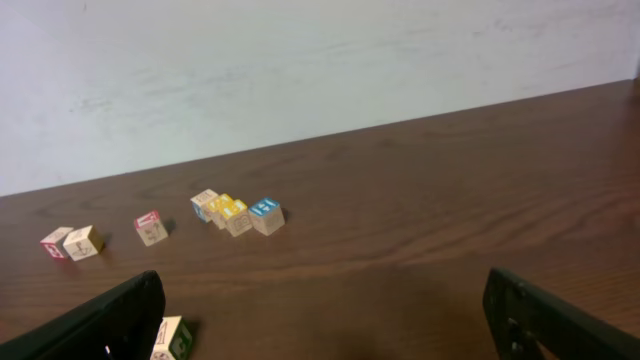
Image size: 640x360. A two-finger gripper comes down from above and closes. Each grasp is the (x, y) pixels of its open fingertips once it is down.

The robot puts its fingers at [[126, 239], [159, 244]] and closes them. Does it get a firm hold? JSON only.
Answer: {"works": false, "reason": "slips"}

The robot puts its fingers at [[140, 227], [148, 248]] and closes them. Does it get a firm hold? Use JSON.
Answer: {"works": true}

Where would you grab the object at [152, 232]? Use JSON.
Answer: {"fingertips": [[134, 241], [173, 223]]}

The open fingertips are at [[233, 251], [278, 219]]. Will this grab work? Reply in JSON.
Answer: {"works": false, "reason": "finger_hits_object"}

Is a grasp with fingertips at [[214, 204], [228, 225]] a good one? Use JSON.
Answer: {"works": false, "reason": "too_narrow"}

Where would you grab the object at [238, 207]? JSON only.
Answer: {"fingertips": [[211, 240], [251, 202]]}

